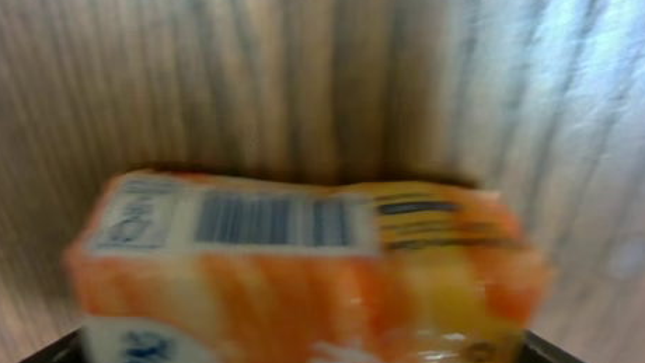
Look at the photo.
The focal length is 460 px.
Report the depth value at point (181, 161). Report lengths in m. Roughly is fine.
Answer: 0.09 meters
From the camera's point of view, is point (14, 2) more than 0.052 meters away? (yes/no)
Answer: yes
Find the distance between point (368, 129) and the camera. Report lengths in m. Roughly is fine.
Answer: 0.08 meters
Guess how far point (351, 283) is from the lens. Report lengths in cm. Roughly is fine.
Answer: 7 centimeters
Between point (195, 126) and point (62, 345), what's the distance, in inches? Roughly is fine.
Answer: 2 inches
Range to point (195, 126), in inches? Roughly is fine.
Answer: 3 inches
